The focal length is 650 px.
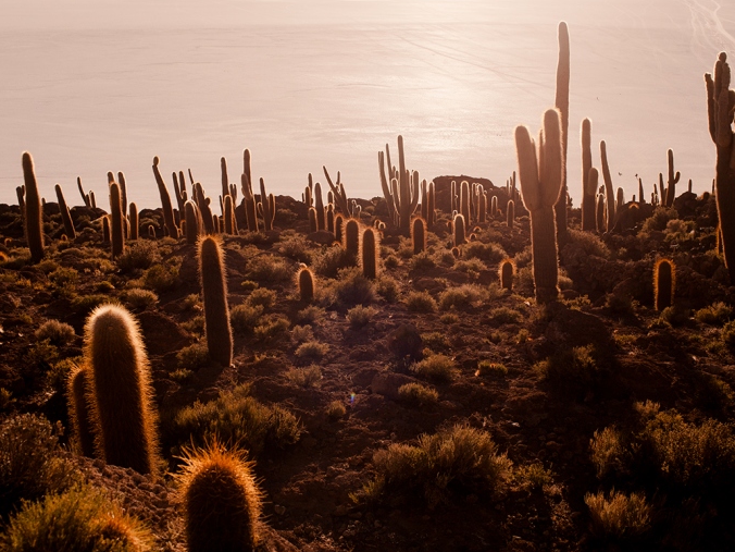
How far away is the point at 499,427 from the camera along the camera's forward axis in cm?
921

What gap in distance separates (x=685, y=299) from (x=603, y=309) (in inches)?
77.1

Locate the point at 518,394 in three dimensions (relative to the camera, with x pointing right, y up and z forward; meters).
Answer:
(2.33, -1.83, 10.08)

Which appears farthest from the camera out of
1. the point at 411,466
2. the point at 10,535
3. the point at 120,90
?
the point at 120,90

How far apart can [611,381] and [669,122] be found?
199ft

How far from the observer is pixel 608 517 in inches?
258

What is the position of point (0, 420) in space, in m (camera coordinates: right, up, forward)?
(-5.11, -2.01, 9.14)

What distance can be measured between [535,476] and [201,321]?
8.34 metres

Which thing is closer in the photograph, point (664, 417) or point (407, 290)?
point (664, 417)

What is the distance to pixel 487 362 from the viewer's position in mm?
11376

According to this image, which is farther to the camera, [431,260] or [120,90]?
[120,90]

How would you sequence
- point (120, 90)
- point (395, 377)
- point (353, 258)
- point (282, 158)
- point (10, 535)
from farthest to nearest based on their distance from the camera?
point (120, 90) > point (282, 158) > point (353, 258) > point (395, 377) > point (10, 535)

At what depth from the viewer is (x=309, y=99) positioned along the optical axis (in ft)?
249

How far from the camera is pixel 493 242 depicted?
2366 centimetres

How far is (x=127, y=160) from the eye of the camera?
51762mm

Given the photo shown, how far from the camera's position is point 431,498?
7302mm

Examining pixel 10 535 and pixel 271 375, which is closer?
pixel 10 535

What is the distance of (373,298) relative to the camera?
15.5 m

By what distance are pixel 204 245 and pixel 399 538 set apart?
6356 mm

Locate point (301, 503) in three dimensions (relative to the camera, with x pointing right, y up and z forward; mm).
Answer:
(-759, -2626, 7588)

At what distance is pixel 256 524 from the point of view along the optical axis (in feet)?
18.1

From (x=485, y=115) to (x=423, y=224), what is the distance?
4964 cm

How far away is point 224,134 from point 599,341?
5516cm
